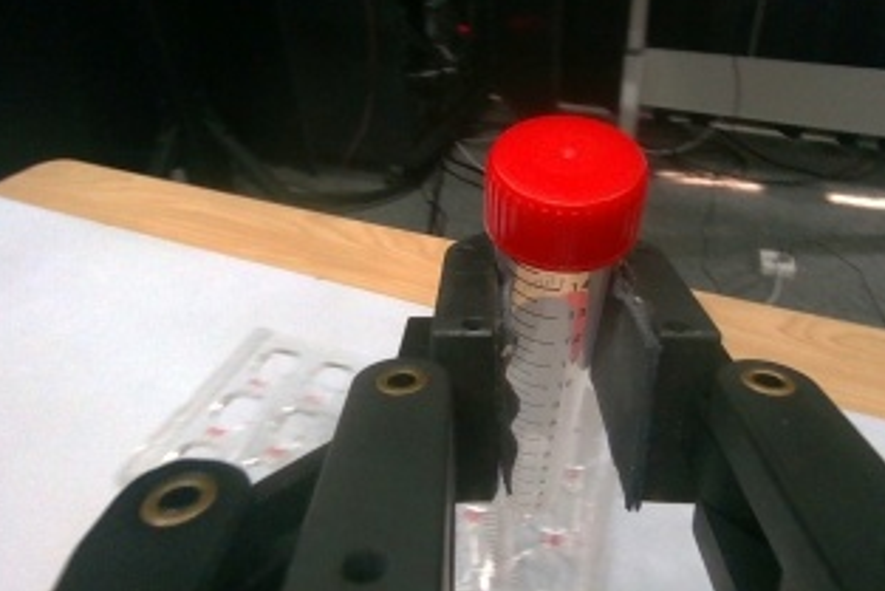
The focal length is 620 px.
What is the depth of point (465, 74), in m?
1.981
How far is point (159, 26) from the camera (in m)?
1.365
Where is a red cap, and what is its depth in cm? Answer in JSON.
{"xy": [566, 171], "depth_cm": 6.7}
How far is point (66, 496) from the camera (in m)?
0.275
